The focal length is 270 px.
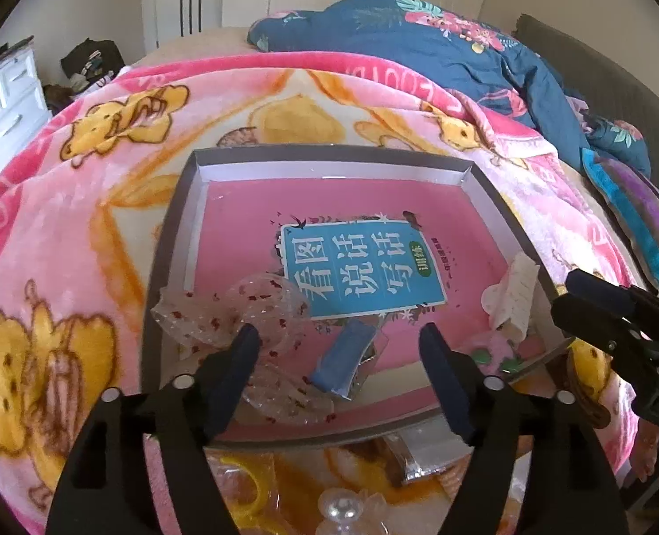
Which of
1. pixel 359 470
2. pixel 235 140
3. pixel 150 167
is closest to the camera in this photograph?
pixel 359 470

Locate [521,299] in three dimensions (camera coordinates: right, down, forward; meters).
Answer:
(0.144, 0.025, 0.168)

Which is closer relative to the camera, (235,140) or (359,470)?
(359,470)

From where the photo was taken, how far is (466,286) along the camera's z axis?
8.29 inches

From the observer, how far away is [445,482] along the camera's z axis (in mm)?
115

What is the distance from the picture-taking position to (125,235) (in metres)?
0.186

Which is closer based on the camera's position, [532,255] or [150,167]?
[532,255]

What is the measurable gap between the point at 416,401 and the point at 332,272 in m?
0.107

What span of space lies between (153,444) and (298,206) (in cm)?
21.7

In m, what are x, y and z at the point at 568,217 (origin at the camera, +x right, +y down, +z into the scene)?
(0.364, -0.075, 0.291)

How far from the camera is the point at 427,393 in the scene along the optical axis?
15.6cm

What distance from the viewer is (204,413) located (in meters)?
0.065

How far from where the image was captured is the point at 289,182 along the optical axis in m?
0.248

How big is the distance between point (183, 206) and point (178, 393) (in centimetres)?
16.2

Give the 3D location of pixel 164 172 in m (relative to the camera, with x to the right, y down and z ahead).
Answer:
(-0.174, -0.098, 0.236)

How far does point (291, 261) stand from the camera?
199 millimetres

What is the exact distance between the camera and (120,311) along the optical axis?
6.09 inches

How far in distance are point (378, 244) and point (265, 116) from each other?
244mm

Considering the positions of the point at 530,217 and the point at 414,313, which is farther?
the point at 530,217

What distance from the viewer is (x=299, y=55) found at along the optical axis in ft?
1.263

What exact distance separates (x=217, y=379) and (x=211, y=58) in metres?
0.601

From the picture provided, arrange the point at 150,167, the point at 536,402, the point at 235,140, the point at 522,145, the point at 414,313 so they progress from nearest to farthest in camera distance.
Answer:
1. the point at 536,402
2. the point at 414,313
3. the point at 150,167
4. the point at 235,140
5. the point at 522,145

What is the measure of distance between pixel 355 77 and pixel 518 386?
46.7 centimetres
